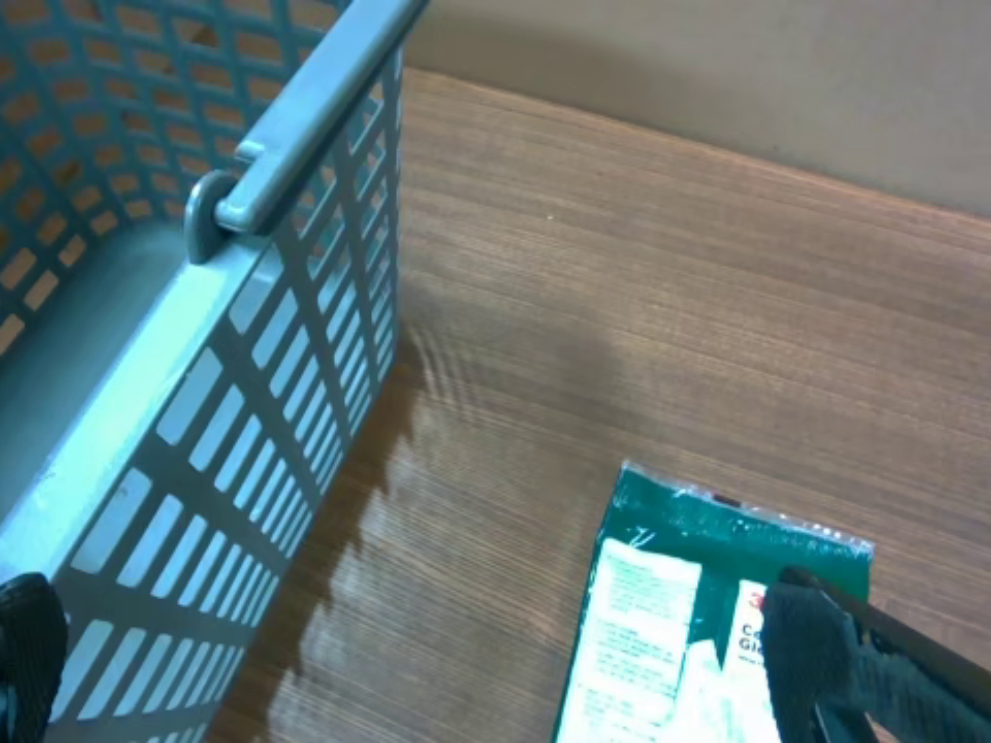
<question>Which side of the green packet @ 694,550 do I put my fingers on to slide it farther from the gripper, right or left, in the camera view?
(1) left
(2) right</question>
<answer>1</answer>
<question>Which side edge, left or right, could the green packet @ 694,550 reach only after the longer sideways trip?
(1) left
(2) right</question>
<answer>1</answer>
